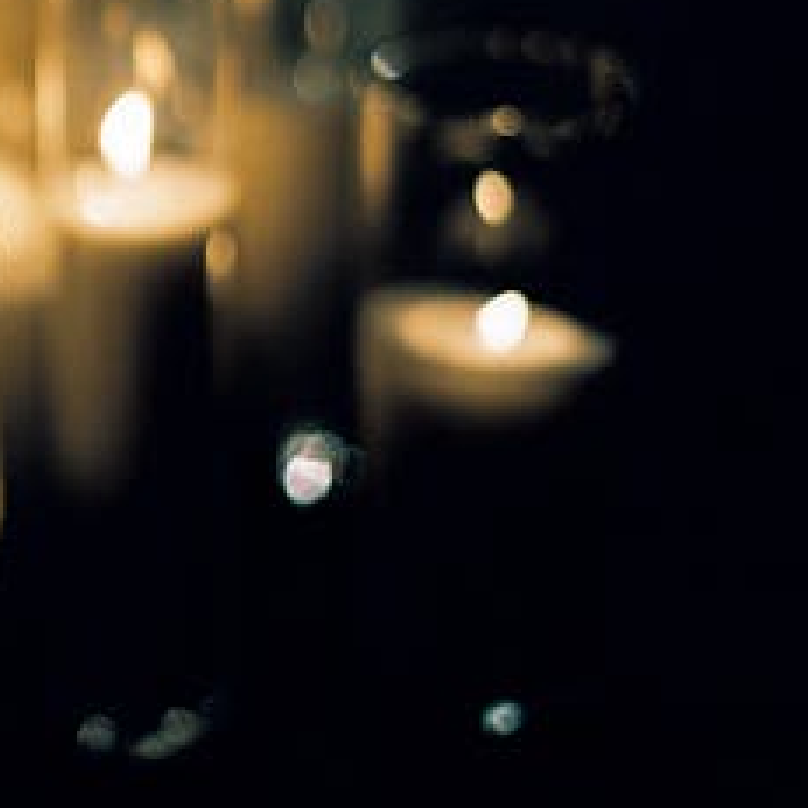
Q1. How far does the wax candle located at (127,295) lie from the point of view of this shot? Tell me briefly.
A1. Approximately 1.114 m.

